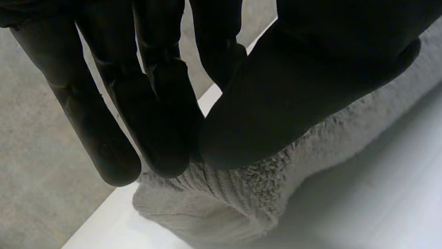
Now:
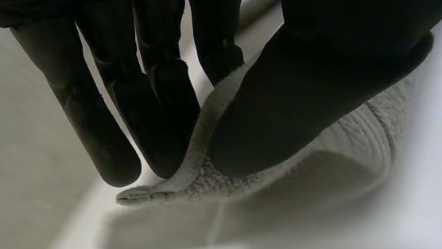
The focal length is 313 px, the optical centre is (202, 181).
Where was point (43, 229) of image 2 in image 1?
[99, 179]
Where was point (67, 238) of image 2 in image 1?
[118, 192]
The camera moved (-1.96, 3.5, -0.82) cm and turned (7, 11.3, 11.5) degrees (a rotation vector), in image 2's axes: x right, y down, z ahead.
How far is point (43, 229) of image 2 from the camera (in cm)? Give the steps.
In image 1: (99, 179)
Lens distortion: small
Without the rotation = (99, 179) rotated by (-7, -11.3, -11.5) degrees = (29, 248)
Shift in y = 248 - 229 = 19 px
Pixels from centre = 248 - 181 = 67 px
Depth = (focal length * move down - pixels from centre * move ahead) / shift = (313 * 3.5 - 67 * (-0.82)) / 19 = (1095.5 - (-54.94)) / 19 = 1150.44 / 19 = 60.5 cm
